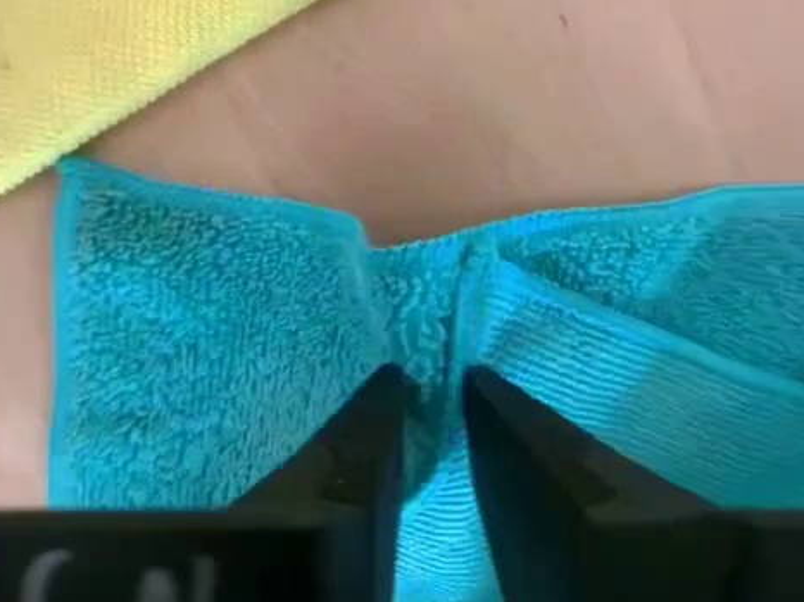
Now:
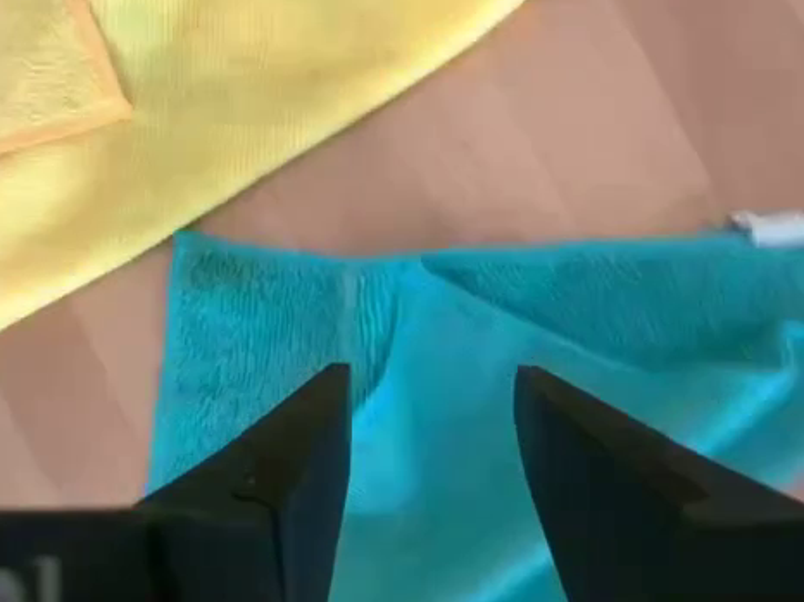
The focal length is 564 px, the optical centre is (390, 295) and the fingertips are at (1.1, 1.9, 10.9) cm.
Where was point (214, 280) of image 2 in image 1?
[134, 245]
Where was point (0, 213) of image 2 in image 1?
out of view
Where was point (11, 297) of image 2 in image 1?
out of view
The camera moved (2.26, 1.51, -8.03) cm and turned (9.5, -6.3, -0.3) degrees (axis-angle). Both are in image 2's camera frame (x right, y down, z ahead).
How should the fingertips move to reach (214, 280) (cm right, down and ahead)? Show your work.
In image 1: (134, 245)
Lens distortion: small
With the camera's turn undone = (134, 245) rotated by (-9.5, 6.3, 0.3) degrees = (206, 338)
Parallax in y = 338 − 280 = 58 px
Pixels from centre = 338 − 295 = 43 px
Depth = (focal length × move down − pixels from centre × move ahead) ÷ parallax = (564 × 1.51 − 43 × (-8.03)) ÷ 58 = (851.64 − (-345.29)) ÷ 58 = 1196.93 ÷ 58 = 20.6 cm
Right of the camera = (x − centre x) × depth ÷ focal length = (214 − 390) × 20.6 ÷ 564 = -6.4 cm
Down from the camera = (y − centre y) × depth ÷ focal length = (280 − 295) × 20.6 ÷ 564 = -0.5 cm
Offset = (right, down, depth) − fingertips = (-6.4, -0.5, 20.6) − (1.1, 1.9, 10.9) = (-7.5, -2.4, 9.7) cm
If I closed now, would that point be between the fingertips? no
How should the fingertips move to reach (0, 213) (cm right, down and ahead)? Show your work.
In image 1: out of view, so can't triangulate
Depth ≈ 21.3 cm
Right of the camera ≈ -14.9 cm
Down from the camera ≈ -3.1 cm
Offset = (right, down, depth) − fingertips = (-14.9, -3.1, 21.3) − (1.1, 1.9, 10.9) = (-16.0, -5.0, 10.4) cm
If I closed now, would that point be between the fingertips? no
